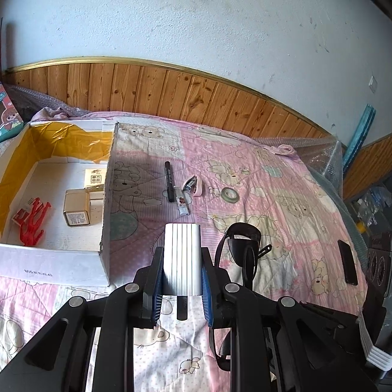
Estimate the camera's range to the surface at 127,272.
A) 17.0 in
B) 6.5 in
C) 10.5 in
C)
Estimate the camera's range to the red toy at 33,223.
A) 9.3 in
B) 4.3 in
A)
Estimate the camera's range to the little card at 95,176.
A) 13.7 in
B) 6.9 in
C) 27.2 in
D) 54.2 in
A)
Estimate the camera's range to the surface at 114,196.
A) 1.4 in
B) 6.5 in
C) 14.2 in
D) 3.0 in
C)
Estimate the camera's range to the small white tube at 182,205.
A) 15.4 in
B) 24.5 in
A)
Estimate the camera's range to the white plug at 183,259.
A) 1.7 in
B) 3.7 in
B)
